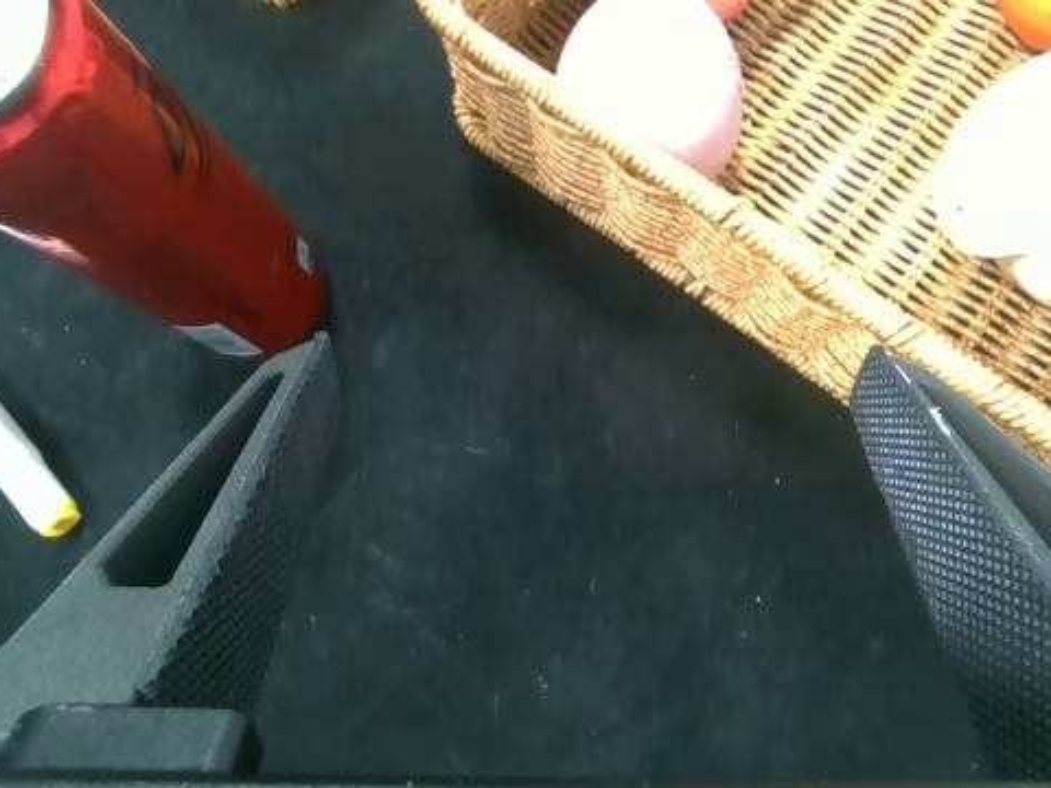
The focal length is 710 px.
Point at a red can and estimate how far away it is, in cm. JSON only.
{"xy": [14, 108], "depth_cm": 13.3}
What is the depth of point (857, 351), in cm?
21.1
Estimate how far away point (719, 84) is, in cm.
22.7
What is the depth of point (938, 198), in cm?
22.8
